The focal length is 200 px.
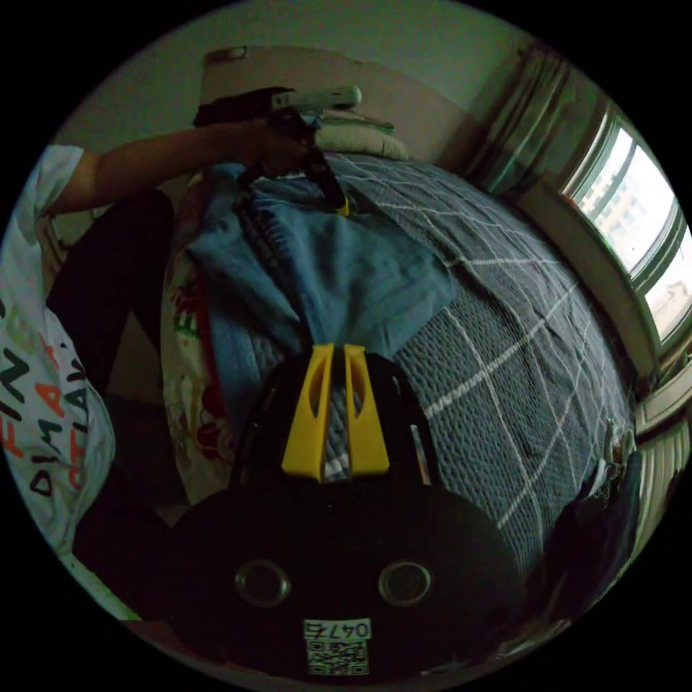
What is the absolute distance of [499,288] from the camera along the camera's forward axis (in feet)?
1.507

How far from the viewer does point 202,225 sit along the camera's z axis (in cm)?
29.3

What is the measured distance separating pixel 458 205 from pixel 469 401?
3.029ft

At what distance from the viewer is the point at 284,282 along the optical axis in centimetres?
26.0

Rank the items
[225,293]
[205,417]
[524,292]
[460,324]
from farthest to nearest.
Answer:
[524,292] > [460,324] > [225,293] > [205,417]

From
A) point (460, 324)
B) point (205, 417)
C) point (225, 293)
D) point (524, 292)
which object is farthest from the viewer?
point (524, 292)

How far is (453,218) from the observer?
58.5cm

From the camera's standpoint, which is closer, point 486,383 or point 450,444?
point 450,444

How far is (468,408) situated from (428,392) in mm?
78

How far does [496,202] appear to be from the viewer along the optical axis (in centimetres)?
116.8

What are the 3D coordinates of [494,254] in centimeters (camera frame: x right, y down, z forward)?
(50.7, -34.2, 55.0)

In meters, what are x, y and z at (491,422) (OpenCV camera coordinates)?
(0.231, 0.113, 0.267)

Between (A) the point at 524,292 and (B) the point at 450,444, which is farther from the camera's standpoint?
(A) the point at 524,292

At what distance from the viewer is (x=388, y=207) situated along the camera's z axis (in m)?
0.490

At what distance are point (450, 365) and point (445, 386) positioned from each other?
3.8cm

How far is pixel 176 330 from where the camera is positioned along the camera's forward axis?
226 millimetres

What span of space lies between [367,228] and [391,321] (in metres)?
0.238

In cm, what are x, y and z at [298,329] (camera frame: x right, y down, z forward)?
(-6.2, -2.9, 24.5)

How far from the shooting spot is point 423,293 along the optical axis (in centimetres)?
32.4

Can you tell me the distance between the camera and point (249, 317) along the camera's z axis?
24.3cm

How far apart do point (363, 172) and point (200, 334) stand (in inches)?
32.84

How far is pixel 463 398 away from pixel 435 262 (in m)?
0.276

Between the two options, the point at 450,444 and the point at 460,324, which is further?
the point at 460,324
